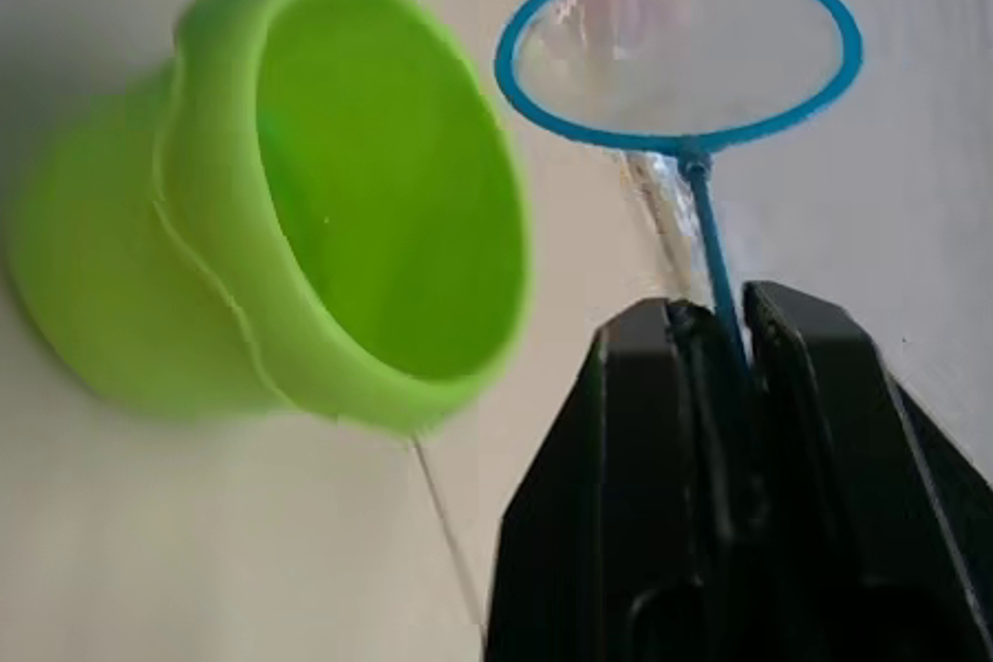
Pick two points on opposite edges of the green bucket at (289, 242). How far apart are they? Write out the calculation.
Actual span ≈ 12.8 cm
Edge pixels: (127, 404), (468, 64)
Apparent span = √((468 - 127)² + (404 - 64)²) = 482 px
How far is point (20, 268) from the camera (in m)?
0.198
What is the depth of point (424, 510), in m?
0.362
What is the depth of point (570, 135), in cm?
17.7
